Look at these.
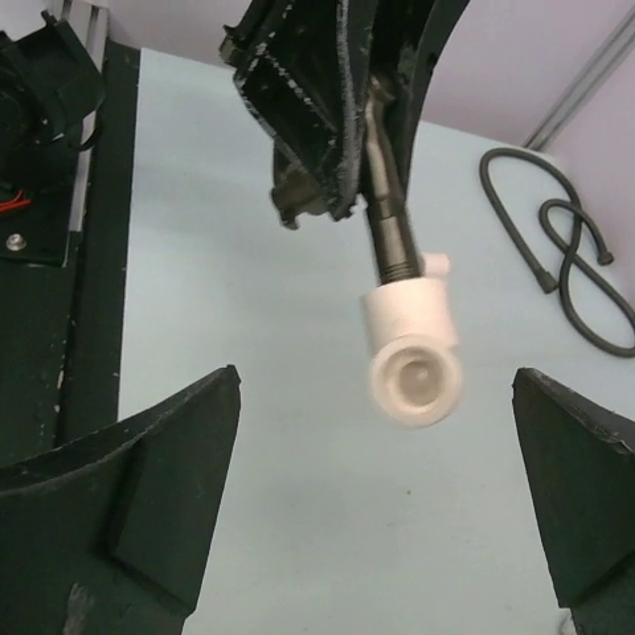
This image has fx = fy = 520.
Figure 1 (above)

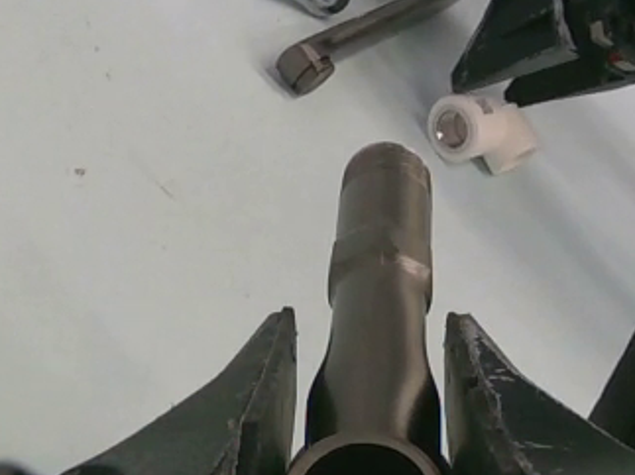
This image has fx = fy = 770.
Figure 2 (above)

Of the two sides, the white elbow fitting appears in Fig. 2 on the right.
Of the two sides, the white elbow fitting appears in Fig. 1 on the right.
